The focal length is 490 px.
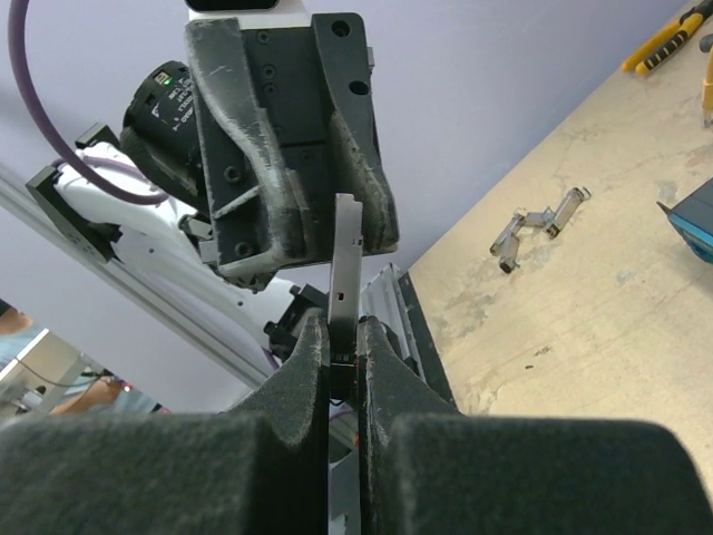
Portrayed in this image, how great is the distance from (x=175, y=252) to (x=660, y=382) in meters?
0.412

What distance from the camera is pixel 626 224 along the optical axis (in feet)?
1.406

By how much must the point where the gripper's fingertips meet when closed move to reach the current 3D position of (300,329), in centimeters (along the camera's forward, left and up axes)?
(32.0, 5.1, -3.2)

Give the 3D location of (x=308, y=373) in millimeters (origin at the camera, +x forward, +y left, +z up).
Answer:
(95, 10, -21)

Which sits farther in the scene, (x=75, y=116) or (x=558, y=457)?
(x=75, y=116)

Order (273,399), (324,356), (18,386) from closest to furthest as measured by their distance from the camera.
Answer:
(273,399), (324,356), (18,386)

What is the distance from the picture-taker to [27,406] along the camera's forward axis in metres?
1.116

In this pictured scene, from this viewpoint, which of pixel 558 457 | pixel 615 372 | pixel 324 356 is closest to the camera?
pixel 558 457

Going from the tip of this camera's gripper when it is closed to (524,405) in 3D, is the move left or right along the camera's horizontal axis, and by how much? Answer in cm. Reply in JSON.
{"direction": "right", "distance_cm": 13.6}

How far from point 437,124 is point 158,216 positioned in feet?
1.459

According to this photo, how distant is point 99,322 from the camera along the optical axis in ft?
3.176

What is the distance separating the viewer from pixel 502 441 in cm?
3.4

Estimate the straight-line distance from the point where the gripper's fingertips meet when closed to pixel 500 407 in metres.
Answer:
0.292

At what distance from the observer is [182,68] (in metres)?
0.278

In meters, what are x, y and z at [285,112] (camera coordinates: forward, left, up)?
(0.201, 0.029, 0.064)

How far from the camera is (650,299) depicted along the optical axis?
0.355 m

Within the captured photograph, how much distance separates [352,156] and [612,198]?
0.400 meters

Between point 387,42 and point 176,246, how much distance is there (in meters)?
0.407

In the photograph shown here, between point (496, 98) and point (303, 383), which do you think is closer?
point (303, 383)

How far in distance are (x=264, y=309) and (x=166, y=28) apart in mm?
430

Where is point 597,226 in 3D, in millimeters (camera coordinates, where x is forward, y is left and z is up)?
(459, -228, 38)

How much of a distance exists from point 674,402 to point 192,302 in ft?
2.222

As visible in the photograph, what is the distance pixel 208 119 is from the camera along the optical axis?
18.9 cm

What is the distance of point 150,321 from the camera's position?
95.7 centimetres

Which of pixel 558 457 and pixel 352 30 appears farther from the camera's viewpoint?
pixel 352 30

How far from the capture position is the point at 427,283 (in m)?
0.661

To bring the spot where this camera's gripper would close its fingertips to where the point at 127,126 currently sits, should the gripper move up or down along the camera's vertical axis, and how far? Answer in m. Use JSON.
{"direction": "up", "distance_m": 0.109}
